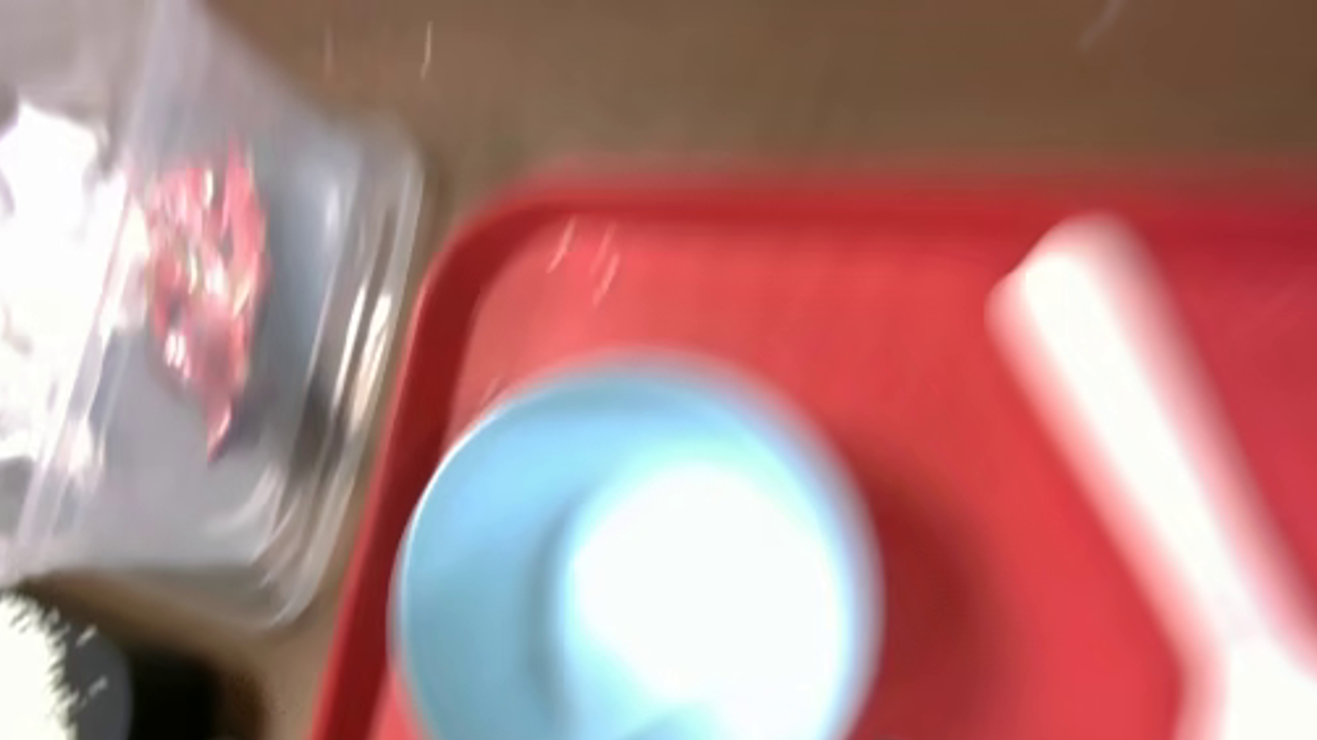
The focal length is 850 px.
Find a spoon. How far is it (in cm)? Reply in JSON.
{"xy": [1181, 528], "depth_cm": 18.7}
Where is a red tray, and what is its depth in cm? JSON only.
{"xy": [958, 292], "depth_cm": 22.3}
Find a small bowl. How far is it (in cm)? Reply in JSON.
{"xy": [630, 617], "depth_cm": 24.5}
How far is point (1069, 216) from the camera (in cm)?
20.5
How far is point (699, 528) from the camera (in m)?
0.239
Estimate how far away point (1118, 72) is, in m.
0.218
